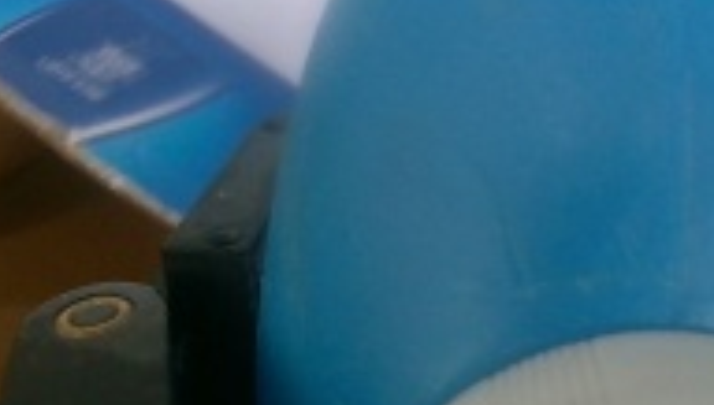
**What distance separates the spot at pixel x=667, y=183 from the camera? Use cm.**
around 6.3 cm

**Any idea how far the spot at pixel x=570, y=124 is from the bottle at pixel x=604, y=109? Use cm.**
around 0.3 cm

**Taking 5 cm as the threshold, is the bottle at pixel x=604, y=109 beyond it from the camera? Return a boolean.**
true

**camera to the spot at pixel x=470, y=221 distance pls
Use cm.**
around 6.6 cm

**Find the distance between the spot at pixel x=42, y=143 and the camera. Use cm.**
around 39.2 cm

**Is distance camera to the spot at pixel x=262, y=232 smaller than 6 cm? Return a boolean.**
false

